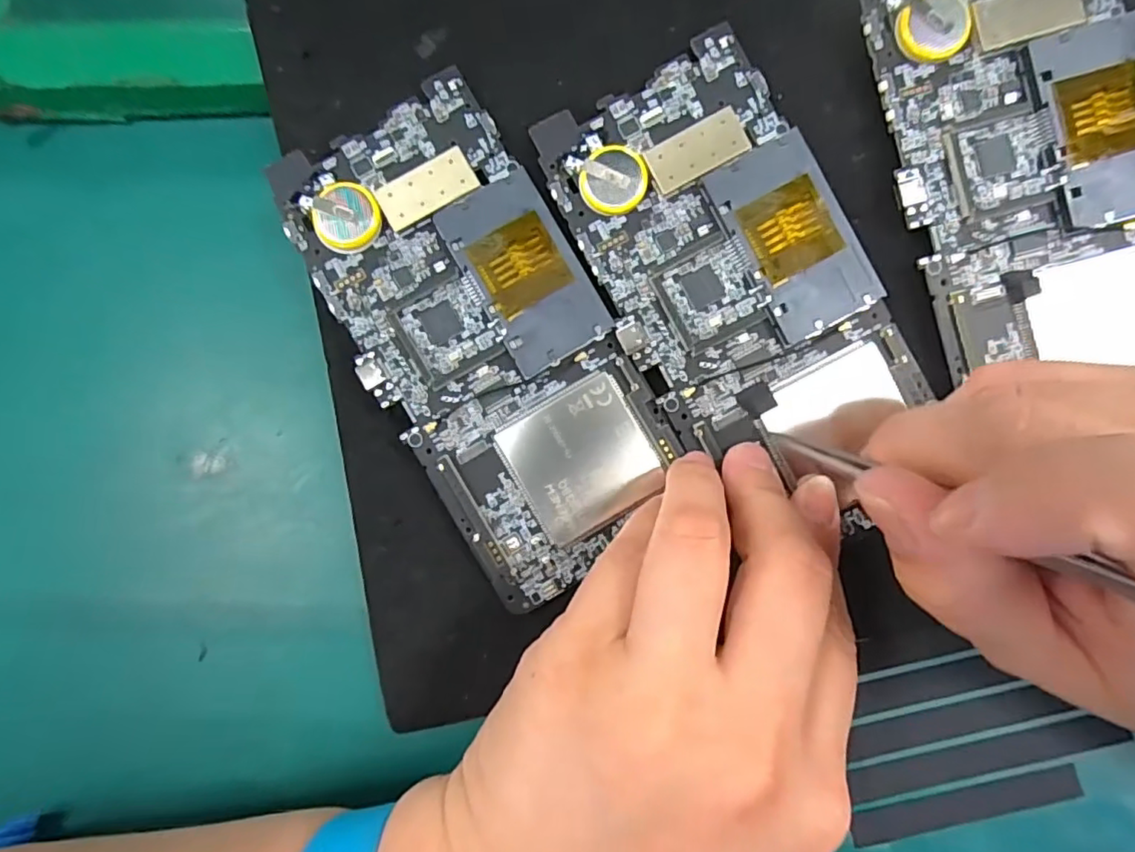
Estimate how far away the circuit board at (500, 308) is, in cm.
18.1
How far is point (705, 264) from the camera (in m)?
0.175
